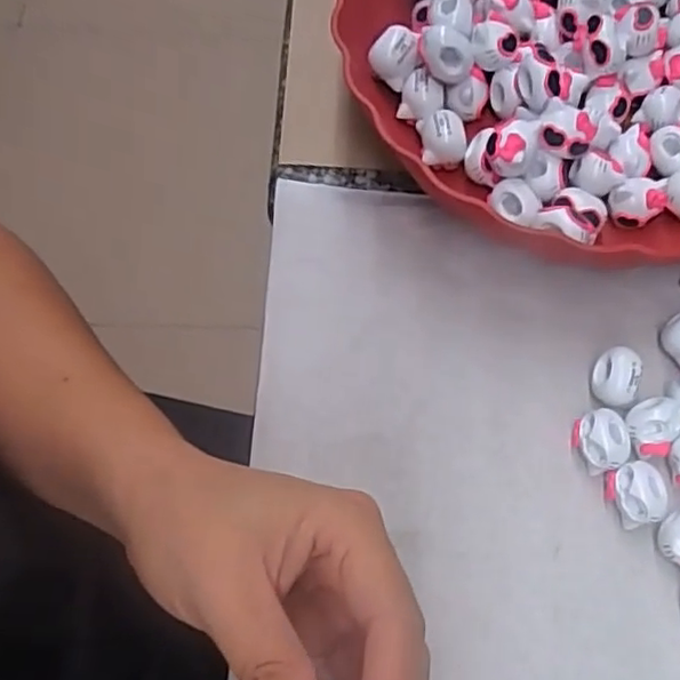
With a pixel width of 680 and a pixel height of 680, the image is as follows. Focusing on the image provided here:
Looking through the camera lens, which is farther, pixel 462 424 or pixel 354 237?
pixel 354 237

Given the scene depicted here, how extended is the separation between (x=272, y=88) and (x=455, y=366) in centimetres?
175.3

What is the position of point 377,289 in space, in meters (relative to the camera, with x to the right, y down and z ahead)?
(0.020, -0.022, 0.325)

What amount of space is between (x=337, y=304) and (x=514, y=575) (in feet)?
0.468

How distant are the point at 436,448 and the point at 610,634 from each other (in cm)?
10.3

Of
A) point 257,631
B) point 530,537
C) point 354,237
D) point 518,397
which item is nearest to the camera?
point 257,631

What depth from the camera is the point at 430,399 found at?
300 mm

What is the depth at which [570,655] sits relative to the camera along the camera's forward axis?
24.7cm

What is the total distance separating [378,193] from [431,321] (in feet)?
0.231

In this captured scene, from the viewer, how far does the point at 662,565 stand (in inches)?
10.08

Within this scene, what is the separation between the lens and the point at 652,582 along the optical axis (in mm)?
254

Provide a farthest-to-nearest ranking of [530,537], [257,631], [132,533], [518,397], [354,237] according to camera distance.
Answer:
[354,237] > [518,397] > [530,537] > [132,533] > [257,631]

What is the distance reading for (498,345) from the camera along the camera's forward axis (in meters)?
0.309

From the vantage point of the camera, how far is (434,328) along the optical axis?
0.316 m

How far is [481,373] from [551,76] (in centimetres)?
13.8

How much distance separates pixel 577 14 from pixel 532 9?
0.99 inches

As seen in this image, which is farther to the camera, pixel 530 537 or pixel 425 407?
pixel 425 407

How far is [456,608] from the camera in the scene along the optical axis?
0.260 m

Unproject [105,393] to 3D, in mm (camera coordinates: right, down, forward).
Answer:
(-80, 21, 268)

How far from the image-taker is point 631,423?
272 millimetres

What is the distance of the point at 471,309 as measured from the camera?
0.319 metres

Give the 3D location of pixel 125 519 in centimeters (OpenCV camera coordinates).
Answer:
(-6.1, 5.4, 21.6)

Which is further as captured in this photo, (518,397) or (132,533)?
(518,397)
